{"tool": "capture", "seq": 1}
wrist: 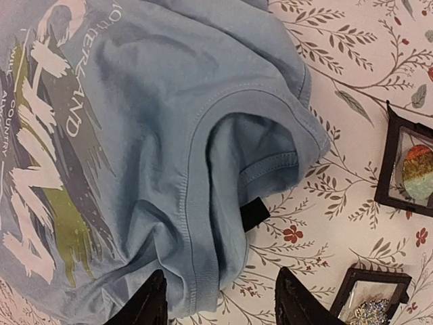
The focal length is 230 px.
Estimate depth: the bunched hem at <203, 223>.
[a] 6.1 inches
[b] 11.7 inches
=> [a] 6.1 inches
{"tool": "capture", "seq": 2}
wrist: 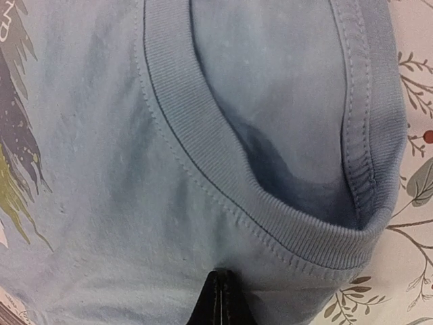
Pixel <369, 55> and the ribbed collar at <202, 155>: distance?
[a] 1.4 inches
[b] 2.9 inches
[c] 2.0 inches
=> [b] 2.9 inches
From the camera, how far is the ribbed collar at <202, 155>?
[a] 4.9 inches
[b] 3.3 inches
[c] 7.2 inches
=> [b] 3.3 inches
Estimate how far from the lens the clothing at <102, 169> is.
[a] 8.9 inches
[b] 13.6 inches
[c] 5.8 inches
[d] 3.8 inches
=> [d] 3.8 inches
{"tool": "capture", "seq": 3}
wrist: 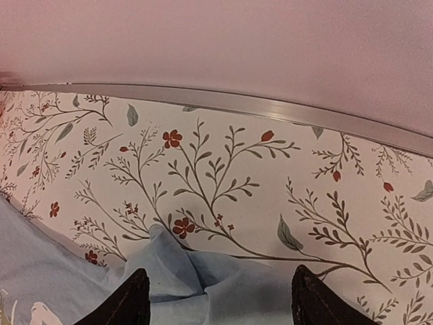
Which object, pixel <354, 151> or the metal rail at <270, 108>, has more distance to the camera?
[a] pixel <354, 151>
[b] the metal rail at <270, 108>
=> [b] the metal rail at <270, 108>
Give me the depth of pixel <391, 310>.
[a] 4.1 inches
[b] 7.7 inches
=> [a] 4.1 inches
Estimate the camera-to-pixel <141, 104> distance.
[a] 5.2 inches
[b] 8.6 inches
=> [b] 8.6 inches
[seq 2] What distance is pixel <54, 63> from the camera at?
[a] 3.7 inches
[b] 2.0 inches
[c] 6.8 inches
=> [a] 3.7 inches
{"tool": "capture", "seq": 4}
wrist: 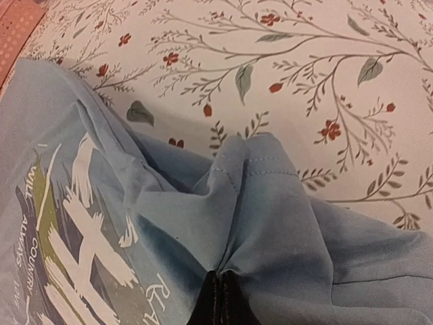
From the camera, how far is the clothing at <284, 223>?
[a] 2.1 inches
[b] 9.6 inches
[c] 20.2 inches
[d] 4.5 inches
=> [d] 4.5 inches
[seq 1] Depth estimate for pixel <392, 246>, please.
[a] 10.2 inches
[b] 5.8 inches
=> [b] 5.8 inches
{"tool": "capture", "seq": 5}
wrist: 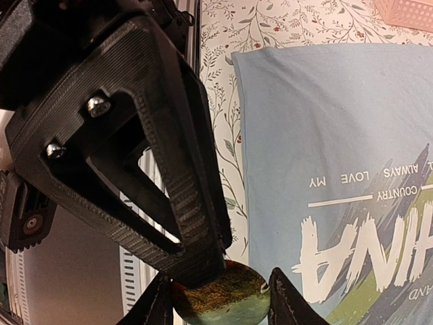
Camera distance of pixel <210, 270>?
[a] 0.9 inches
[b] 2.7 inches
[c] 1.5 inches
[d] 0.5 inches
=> [b] 2.7 inches
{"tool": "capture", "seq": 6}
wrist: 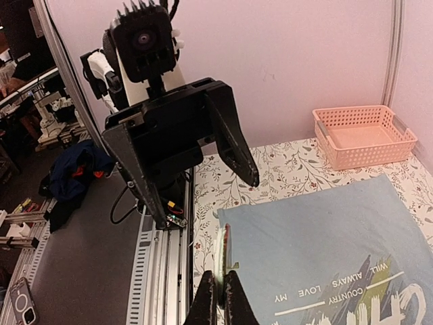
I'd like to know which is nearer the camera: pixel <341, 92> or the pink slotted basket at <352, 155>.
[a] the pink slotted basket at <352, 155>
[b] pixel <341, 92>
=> [a] the pink slotted basket at <352, 155>
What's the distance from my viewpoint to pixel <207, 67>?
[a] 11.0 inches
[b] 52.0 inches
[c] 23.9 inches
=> [c] 23.9 inches
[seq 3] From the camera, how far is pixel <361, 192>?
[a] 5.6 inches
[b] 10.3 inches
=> [a] 5.6 inches
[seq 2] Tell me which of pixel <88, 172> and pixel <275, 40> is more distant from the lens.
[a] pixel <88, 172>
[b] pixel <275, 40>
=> [a] pixel <88, 172>
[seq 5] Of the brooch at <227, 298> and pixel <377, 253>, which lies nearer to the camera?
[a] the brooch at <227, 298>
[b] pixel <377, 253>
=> [a] the brooch at <227, 298>
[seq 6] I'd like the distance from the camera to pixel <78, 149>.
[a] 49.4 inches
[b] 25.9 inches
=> [b] 25.9 inches
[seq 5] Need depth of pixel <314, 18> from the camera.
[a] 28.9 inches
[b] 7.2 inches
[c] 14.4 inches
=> [c] 14.4 inches
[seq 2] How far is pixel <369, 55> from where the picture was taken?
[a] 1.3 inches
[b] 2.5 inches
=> [b] 2.5 inches
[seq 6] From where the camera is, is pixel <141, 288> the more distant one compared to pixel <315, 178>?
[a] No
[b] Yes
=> [a] No
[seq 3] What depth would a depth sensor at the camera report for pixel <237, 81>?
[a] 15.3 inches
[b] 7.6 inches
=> [b] 7.6 inches
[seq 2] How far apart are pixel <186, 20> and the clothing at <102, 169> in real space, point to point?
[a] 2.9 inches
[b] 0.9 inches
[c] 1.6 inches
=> [a] 2.9 inches
